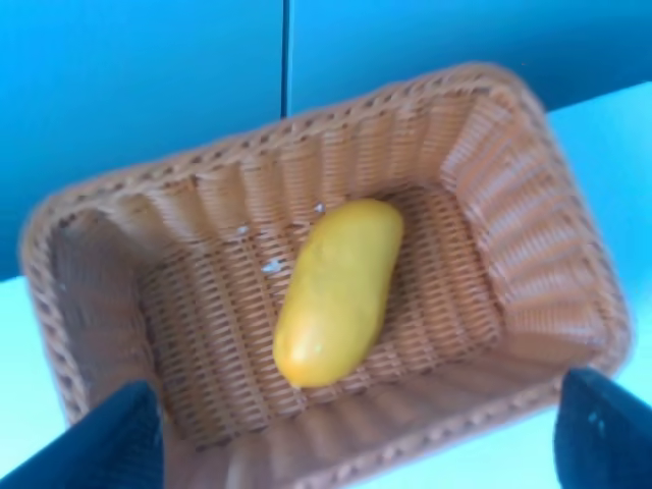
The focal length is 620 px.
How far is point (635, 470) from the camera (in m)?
0.09
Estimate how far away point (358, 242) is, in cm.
37.0
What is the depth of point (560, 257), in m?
0.35
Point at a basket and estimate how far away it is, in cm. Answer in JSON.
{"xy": [602, 305], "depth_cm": 33.3}
